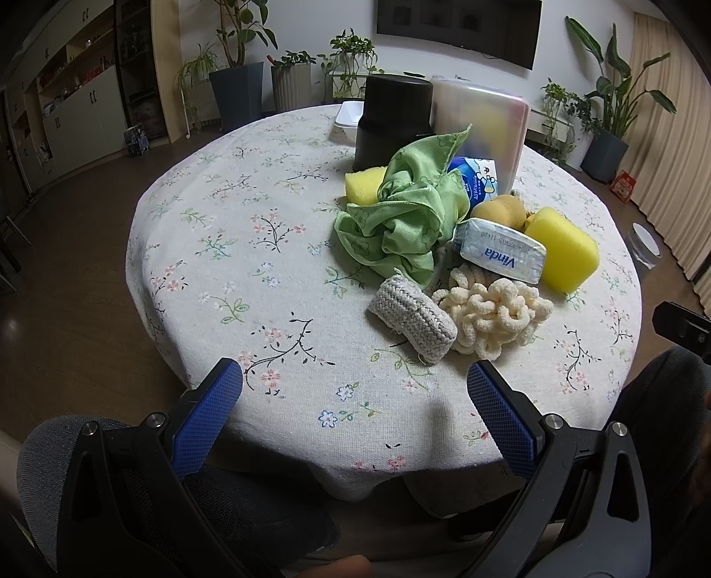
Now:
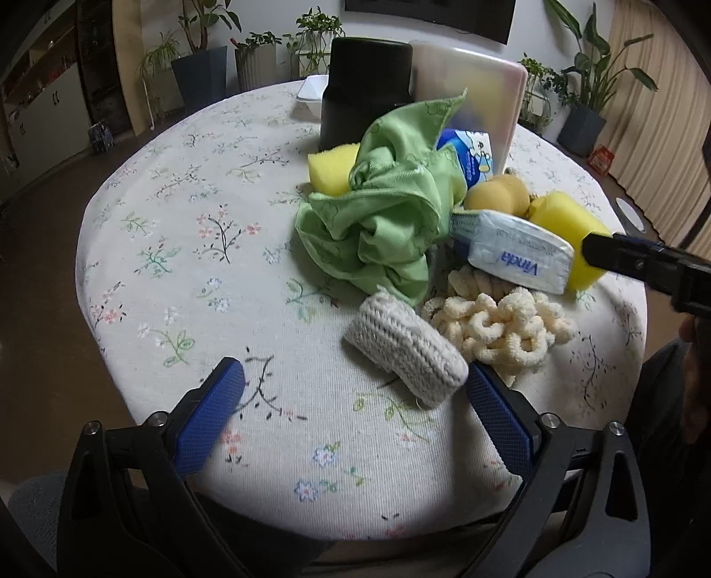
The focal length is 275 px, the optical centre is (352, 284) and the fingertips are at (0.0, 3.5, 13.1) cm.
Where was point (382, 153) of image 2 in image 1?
[403, 175]
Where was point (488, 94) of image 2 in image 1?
[496, 127]
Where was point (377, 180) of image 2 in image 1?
[397, 194]
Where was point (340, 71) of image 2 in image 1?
[373, 105]
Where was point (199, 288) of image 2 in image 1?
[254, 269]
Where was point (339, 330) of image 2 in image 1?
[364, 304]
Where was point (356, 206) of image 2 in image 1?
[381, 212]
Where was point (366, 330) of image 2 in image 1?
[384, 300]
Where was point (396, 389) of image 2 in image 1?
[404, 349]
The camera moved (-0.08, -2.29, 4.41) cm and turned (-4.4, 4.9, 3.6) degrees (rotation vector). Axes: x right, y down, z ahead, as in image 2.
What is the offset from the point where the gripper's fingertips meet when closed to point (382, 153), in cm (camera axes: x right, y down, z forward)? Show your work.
In image 1: (403, 175)
Lens distortion: small
Without the rotation = (403, 175) rotated by (4.4, -4.9, -3.6) degrees = (373, 149)
Shift in x = 373 - 382 = -9 px, too small to triangulate
Depth by eye: about 13.2 cm
Right of the camera: about 1.6 cm
Down from the camera: about -6.9 cm
From the fingertips = (right, down, depth) - fingertips = (1.6, -6.9, 13.2) - (0.0, 3.5, 13.1) = (1.6, -10.4, 0.1) cm
Between the fingers? no
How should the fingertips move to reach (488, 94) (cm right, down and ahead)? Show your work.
In image 1: (496, 127)
Lens distortion: too large to triangulate
Depth by eye: about 16.7 cm
Right of the camera: about 11.2 cm
Down from the camera: about -15.8 cm
From the fingertips = (right, down, depth) - fingertips = (11.2, -15.8, 16.7) - (0.0, 3.5, 13.1) = (11.2, -19.3, 3.6) cm
Between the fingers? no
